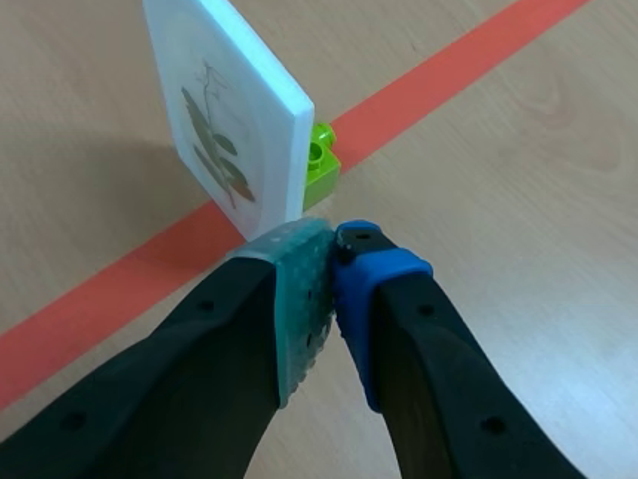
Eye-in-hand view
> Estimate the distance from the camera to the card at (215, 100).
roughly 14.5 centimetres
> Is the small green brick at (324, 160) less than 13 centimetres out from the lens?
no
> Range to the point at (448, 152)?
roughly 22.3 centimetres
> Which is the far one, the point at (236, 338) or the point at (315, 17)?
the point at (315, 17)
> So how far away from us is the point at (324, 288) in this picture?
roughly 12.6 centimetres
